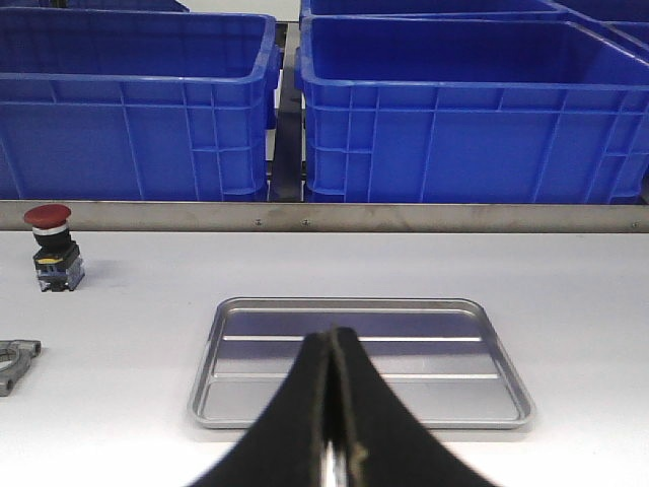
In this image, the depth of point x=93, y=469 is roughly 305 millimeters.
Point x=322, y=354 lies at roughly 99 millimeters from the camera.
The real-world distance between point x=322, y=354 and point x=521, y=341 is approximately 373 millimeters.
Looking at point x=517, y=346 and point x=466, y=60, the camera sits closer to point x=517, y=346.
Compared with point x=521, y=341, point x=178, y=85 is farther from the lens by 89 millimeters.
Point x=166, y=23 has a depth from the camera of 765 millimeters.
